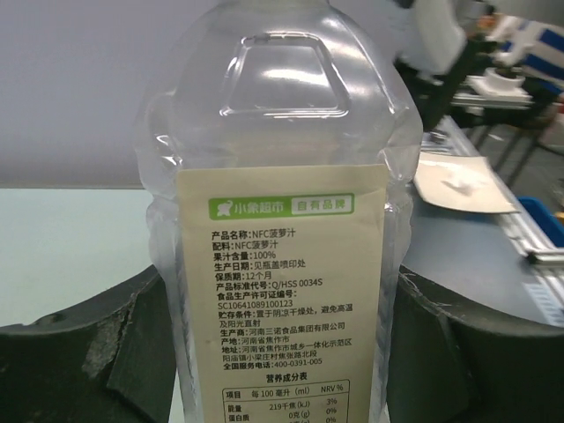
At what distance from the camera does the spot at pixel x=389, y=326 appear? 11 cm.
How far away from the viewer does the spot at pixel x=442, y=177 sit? 85 cm.
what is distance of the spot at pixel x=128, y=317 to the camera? 8 cm.
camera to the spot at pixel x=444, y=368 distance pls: 8 cm.
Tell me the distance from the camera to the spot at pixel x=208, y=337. 10 cm.
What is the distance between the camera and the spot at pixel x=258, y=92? 9 cm.
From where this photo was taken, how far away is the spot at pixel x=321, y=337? 10 cm.
